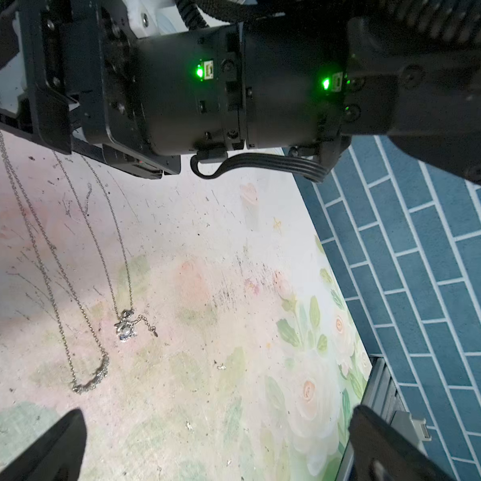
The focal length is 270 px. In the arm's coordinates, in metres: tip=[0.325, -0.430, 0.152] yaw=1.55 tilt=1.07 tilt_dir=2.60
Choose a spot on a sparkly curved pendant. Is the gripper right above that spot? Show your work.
Sparkly curved pendant: pixel (78, 388)
Where the gripper would land: (86, 395)
Gap right in the image ≈ -0.006 m
Gap up in the image ≈ 0.004 m
Image right, in the arm's axes = (cos(yaw), sin(yaw)) = (cos(1.55), sin(1.55)) = (0.021, 1.000)
Image up, in the arm's axes = (-sin(yaw), cos(yaw)) = (-1.000, 0.021)
Move = gap right × image right + gap up × image up = -0.006 × (0.021, 1.000) + 0.004 × (-1.000, 0.021) = (-0.004, -0.006) m
Goal = tip + move = (0.325, -0.430) + (-0.004, -0.006) = (0.321, -0.436) m
Distance to move = √((-0.004)² + (-0.006)²) = 0.007 m
Lined up (within 0.02 m)? 0.007 < 0.02, so yes
